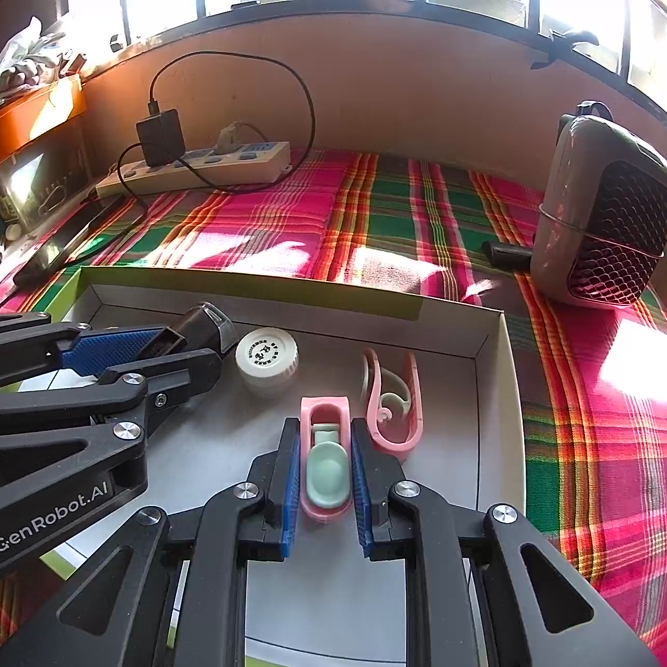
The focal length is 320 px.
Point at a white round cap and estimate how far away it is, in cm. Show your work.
Location: (267, 352)
Edge pixels: (256, 330), (281, 391)
Apparent size = √((281 - 256)² + (391 - 330)²) = 66 px
Actual size ≈ 2.9 cm
Depth = focal length × actual size / apparent size = 320 × 2.9 / 66 = 14.1 cm
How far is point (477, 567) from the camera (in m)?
0.061
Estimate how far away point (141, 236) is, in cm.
24.1
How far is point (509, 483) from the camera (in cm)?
8.9
